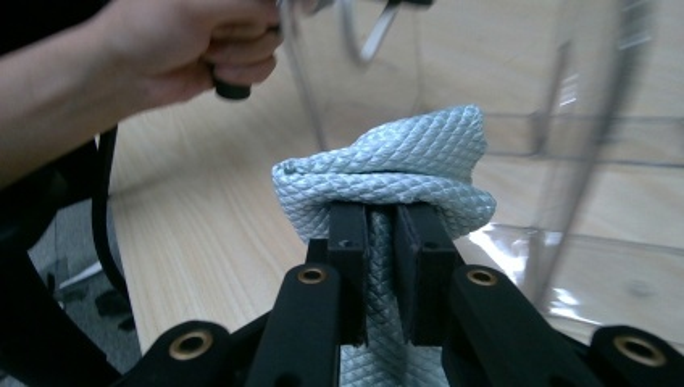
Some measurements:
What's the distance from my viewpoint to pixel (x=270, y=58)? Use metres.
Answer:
0.208m.
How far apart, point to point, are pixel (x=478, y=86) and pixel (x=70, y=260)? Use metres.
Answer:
1.426m.
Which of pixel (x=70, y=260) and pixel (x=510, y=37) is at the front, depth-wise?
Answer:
Pixel (x=510, y=37).
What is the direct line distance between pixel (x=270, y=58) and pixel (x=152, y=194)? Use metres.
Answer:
0.150m.
